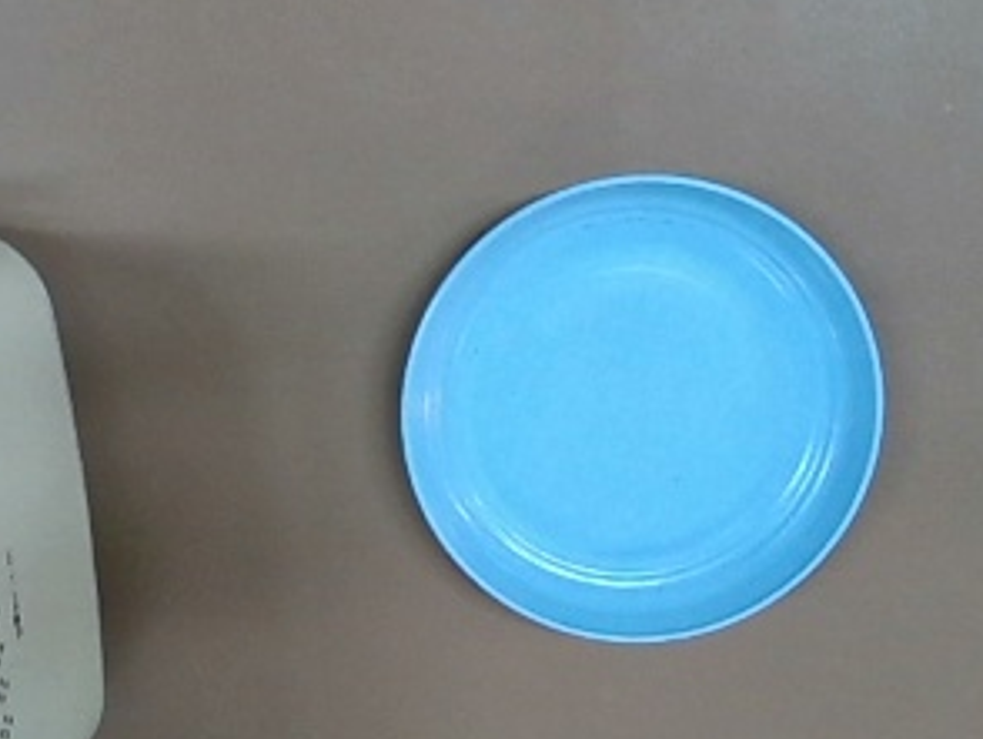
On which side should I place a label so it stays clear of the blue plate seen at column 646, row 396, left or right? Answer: left
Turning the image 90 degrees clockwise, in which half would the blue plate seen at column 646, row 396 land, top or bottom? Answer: bottom
